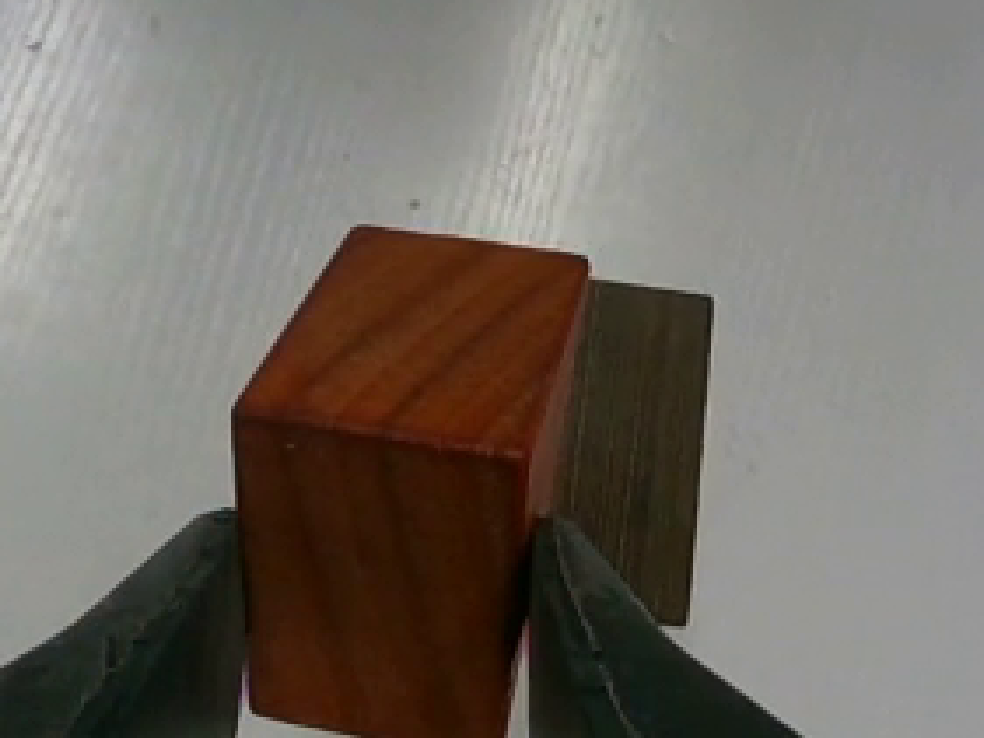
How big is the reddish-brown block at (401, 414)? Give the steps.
Actual size ≈ 5.7 cm
Endpoints: (348, 733), (431, 237)
Size in the image = sqrt((431 - 348)^2 + (733 - 237)^2) = 503 px
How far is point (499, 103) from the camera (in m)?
0.391
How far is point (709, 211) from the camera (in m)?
0.394
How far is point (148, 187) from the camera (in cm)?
37.6
